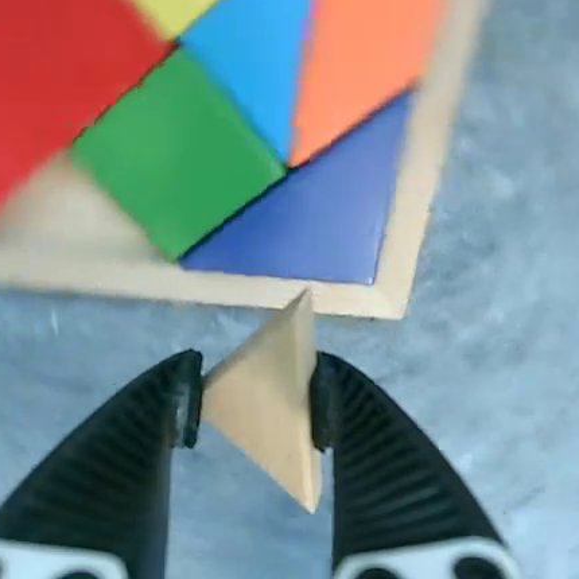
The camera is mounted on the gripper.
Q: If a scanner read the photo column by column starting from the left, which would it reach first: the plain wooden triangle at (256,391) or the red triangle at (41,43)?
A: The red triangle.
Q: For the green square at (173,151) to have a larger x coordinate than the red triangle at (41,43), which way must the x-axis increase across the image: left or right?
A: Right.
